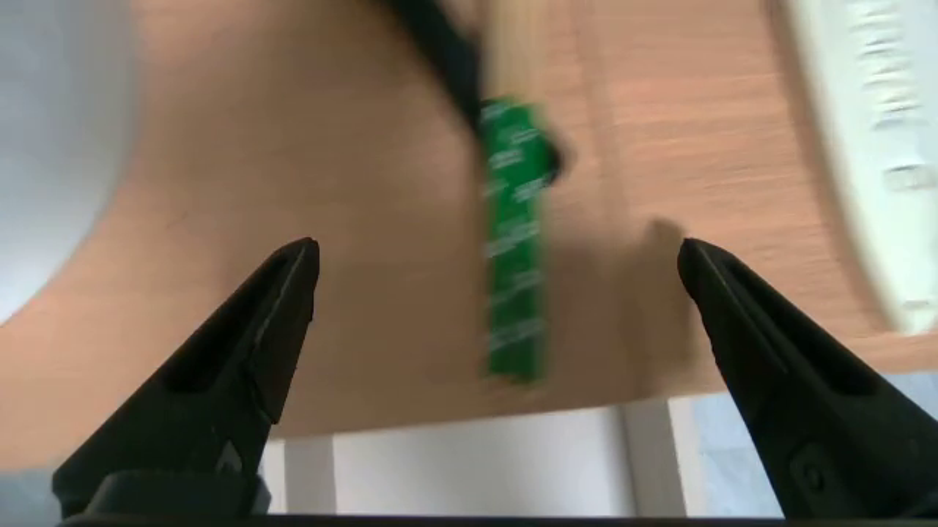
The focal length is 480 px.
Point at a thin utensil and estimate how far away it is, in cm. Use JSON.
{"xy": [516, 242], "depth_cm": 12.4}
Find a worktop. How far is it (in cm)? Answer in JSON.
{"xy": [295, 176], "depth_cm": 13.9}
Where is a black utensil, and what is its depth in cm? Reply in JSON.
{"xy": [440, 51], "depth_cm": 14.0}
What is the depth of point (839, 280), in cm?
12.9
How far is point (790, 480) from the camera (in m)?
0.085
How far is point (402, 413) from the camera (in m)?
0.125
